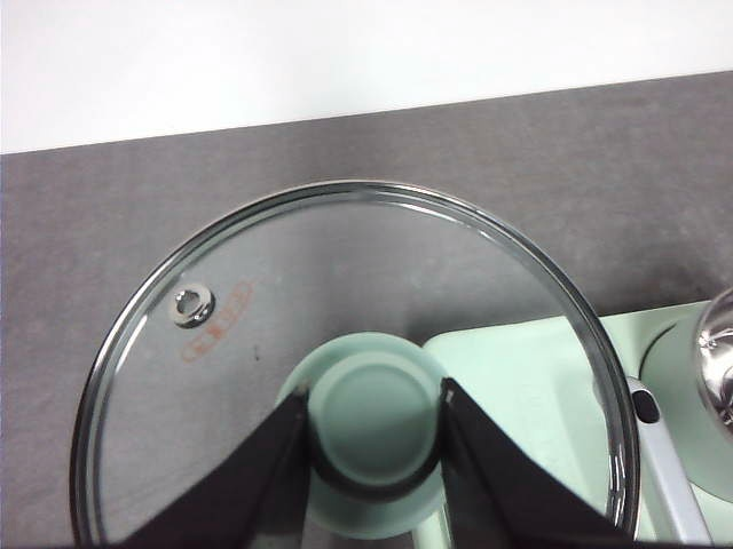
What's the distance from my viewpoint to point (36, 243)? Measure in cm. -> Its depth is about 54.8 centimeters.
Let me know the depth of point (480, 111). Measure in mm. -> It's about 643 millimeters away.
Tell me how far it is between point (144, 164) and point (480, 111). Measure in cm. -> Roughly 40.2 centimeters.
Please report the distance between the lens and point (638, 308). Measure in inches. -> About 21.1 inches from the camera.
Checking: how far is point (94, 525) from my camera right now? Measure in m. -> Maybe 0.137 meters.
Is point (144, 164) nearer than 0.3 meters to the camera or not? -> nope
